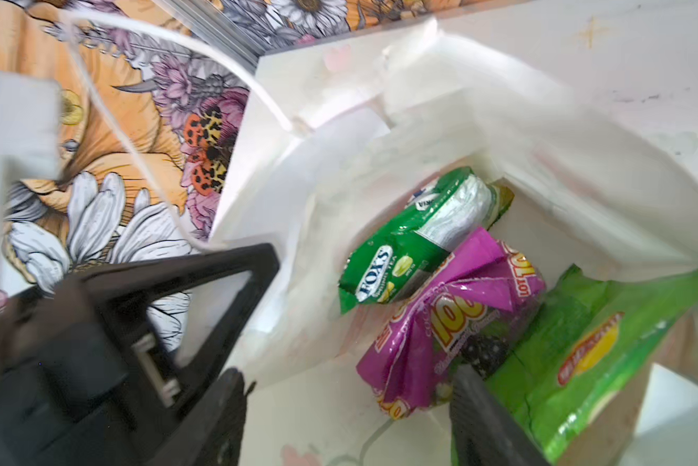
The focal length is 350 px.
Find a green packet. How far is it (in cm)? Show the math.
Location: (456, 205)
Opposite edges: (340, 305), (483, 182)
Span in pixels = sqrt((483 - 340)^2 + (305 - 182)^2) = 189 px
Physical span ≈ 13.0 cm
Depth = focal length * physical span / span in pixels = 350 * 13.0 / 189 = 24.1 cm
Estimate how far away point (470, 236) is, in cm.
23.1
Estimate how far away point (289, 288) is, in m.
0.190
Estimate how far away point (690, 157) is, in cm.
29.6
